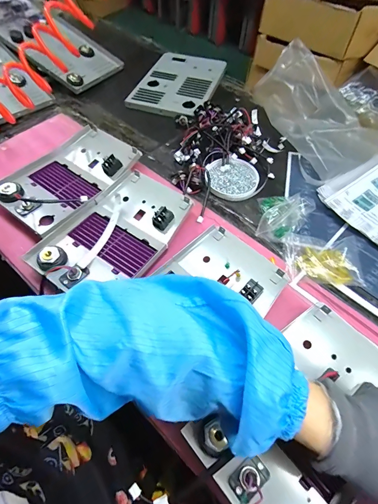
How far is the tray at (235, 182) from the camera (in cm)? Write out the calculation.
Edge pixels: (210, 178), (259, 178)
Real span ~ 9.1 cm
Span in the image = 259 - 210 = 49 px
Focal length ~ 280 px
Depth = focal length * real span / span in the image = 280 * 9.1 / 49 = 52.0 cm
